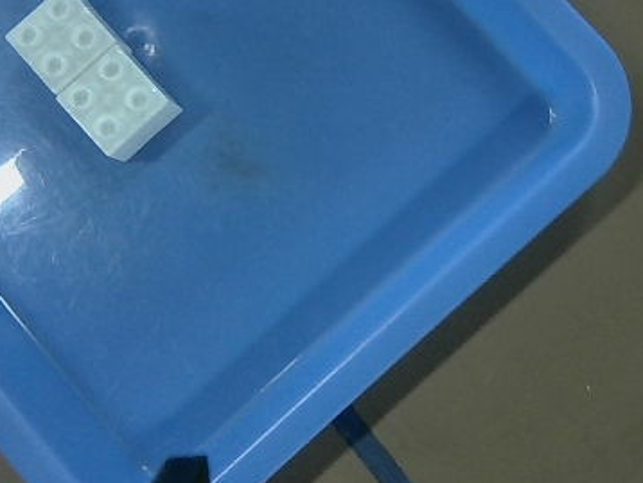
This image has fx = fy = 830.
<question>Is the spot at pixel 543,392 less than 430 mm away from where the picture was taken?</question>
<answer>Yes.</answer>
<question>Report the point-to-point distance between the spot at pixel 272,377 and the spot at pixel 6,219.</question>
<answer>~127 mm.</answer>
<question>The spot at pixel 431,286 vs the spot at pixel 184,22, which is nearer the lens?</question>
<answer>The spot at pixel 431,286.</answer>
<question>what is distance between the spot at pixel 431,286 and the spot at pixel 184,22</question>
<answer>~152 mm.</answer>
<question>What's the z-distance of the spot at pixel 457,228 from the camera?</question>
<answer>~322 mm.</answer>
